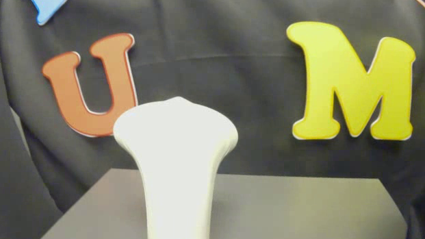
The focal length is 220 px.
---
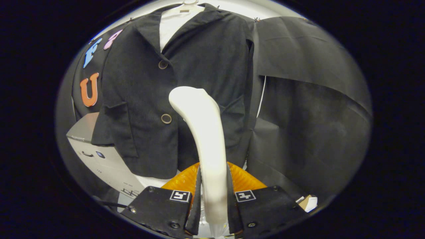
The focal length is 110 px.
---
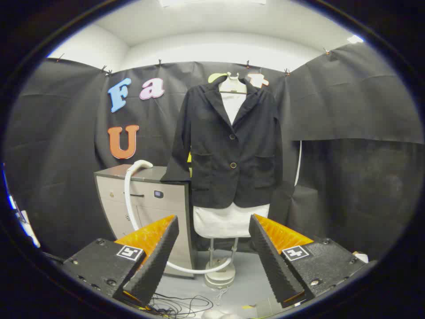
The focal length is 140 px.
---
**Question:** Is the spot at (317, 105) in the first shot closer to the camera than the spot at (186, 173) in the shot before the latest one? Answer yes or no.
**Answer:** No.

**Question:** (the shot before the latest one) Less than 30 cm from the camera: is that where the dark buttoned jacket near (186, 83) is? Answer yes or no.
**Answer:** Yes.

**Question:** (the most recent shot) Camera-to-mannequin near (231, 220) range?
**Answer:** Roughly 53.7 cm.

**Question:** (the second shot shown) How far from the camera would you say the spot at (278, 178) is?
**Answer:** Roughly 67.2 cm.

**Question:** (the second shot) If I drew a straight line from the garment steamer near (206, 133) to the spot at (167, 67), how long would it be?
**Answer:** Roughly 15.8 cm.

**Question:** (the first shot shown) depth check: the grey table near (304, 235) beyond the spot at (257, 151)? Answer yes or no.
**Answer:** No.

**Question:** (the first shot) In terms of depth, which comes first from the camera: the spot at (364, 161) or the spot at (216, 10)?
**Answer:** The spot at (216, 10).

